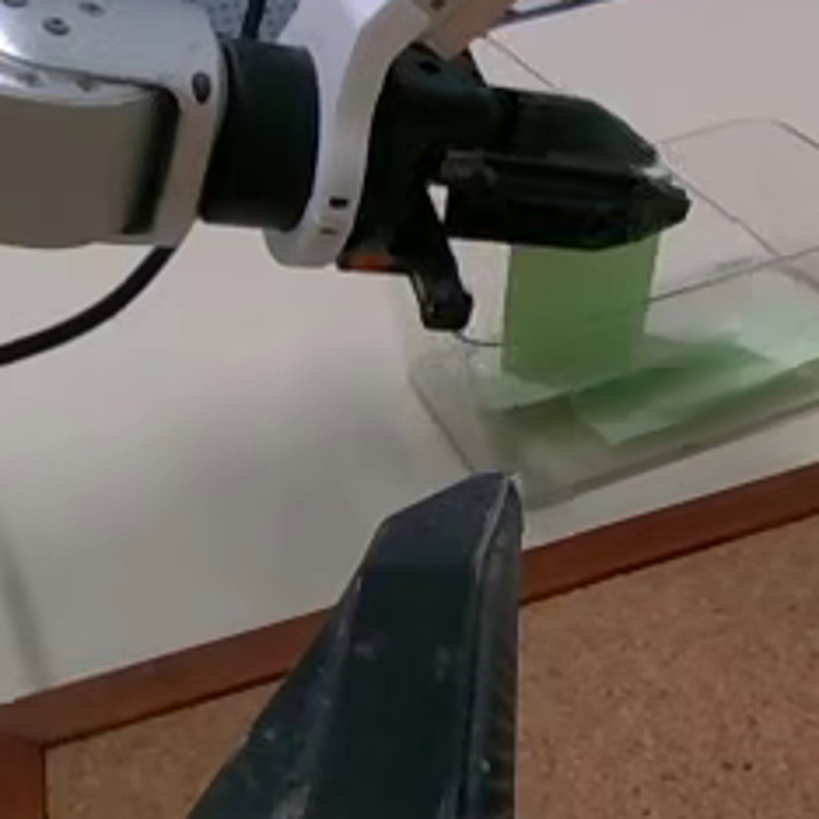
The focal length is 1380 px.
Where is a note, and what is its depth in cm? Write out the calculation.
Position in the image: (582, 302)
Endpoints: (505, 309), (649, 309)
Size in pixels = 649 − 505 = 144 px
Physical size ≈ 4.4 cm
Depth = focal length × physical size ÷ size in pixels = 1380 × 4.4 ÷ 144 = 42.2 cm
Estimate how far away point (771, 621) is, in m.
0.323
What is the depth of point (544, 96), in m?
0.373
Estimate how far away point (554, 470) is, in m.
0.393
